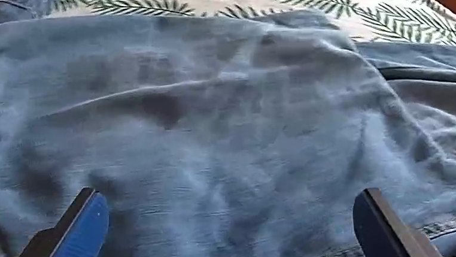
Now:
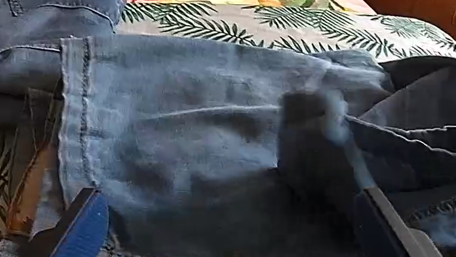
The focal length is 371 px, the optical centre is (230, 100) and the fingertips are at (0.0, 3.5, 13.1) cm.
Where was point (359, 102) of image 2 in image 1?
[308, 65]
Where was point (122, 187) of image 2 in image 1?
[14, 197]
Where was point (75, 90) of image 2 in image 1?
out of view
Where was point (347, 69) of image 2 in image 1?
[294, 29]
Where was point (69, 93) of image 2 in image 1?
out of view
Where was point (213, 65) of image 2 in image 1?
[130, 44]
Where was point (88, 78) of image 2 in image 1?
out of view
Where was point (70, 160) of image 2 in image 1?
out of view
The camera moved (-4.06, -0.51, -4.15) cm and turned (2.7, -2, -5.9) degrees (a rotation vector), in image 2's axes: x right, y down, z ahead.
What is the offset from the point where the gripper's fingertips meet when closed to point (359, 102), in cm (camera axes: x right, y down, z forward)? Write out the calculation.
Same point in image 1: (308, 65)
Lens distortion: too large to triangulate
Estimated depth ≈ 26.8 cm
Right of the camera ≈ 9.7 cm
Down from the camera ≈ 0.1 cm
Offset = (right, down, depth) - fingertips = (9.7, 0.1, 26.8) - (0.0, 3.5, 13.1) = (9.7, -3.4, 13.7) cm
Between the fingers? no
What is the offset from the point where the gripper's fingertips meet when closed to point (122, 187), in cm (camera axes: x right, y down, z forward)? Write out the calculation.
Same point in image 1: (14, 197)
Lens distortion: too large to triangulate
Estimated depth ≈ 18.9 cm
Right of the camera ≈ -5.8 cm
Down from the camera ≈ 4.6 cm
Offset = (right, down, depth) - fingertips = (-5.8, 4.6, 18.9) - (0.0, 3.5, 13.1) = (-5.8, 1.1, 5.8) cm
Between the fingers? no
